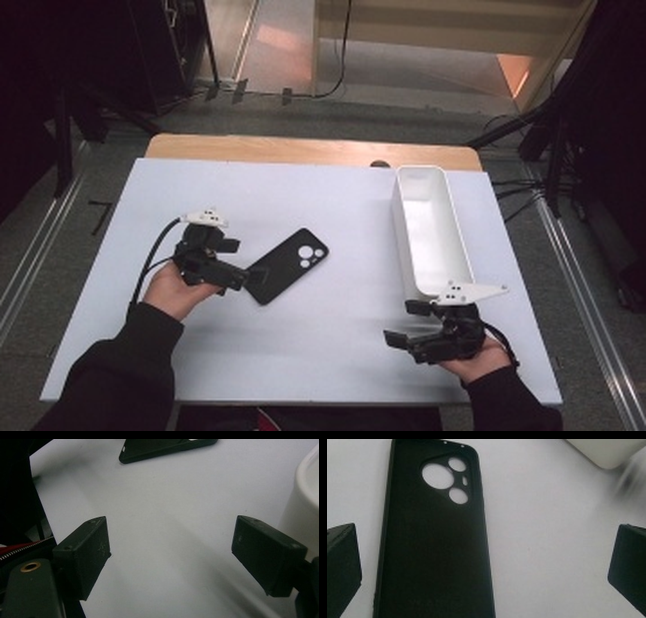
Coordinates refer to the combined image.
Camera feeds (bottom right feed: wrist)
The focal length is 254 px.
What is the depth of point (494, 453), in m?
0.263
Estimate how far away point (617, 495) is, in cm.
30.1
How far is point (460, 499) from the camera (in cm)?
21.8
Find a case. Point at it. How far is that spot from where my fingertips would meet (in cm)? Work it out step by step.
Where the fingertips would meet: at (480, 533), depth ≈ 11.2 cm
Case: at (435, 551), depth ≈ 18.4 cm
Ahead = object depth − fingertip depth = 18.4 − 11.2 = 7.2 cm
Right of the fingertips ≈ -2.6 cm
Down from the fingertips ≈ 1.4 cm
Total distance = √(ahead² + right² + down²) = √(7.2² + (-2.6)² + 1.4²) = 7.8 cm
